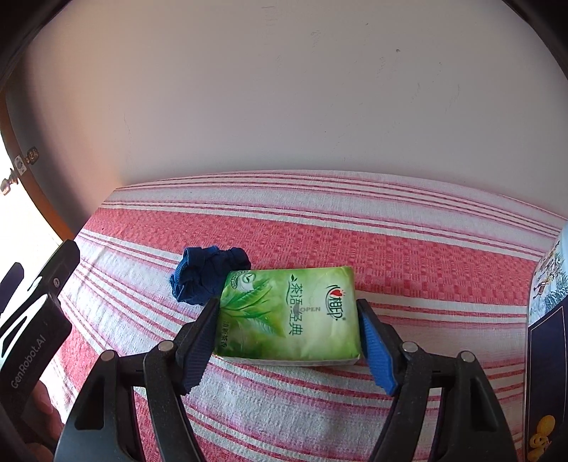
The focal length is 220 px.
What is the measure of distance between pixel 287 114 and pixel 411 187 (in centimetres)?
16.1

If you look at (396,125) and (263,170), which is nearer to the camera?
(396,125)

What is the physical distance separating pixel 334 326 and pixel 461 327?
10.9 centimetres

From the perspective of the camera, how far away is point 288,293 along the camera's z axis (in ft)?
0.347

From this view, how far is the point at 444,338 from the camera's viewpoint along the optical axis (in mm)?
110

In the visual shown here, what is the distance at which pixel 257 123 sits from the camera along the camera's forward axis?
0.220m

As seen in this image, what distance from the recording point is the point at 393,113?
0.170 metres

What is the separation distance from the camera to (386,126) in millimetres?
183

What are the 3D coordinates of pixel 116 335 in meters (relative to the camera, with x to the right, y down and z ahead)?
(-0.154, 0.083, 0.145)

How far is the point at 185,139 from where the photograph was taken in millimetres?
252

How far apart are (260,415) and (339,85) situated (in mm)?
272

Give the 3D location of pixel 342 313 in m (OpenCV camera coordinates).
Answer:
(0.028, 0.032, 0.097)

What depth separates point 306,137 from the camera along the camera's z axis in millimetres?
221

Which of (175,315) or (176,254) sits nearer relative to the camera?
(175,315)

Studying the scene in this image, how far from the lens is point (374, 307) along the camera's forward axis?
137 mm

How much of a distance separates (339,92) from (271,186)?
0.131m

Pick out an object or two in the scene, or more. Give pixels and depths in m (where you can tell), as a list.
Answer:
- patterned box (548, 284)
- red-and-white striped cloth (390, 248): 0.166 m
- green tissue pack (289, 314): 0.100 m
- crumpled blue cloth (206, 275): 0.127 m

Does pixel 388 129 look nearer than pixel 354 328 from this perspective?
No
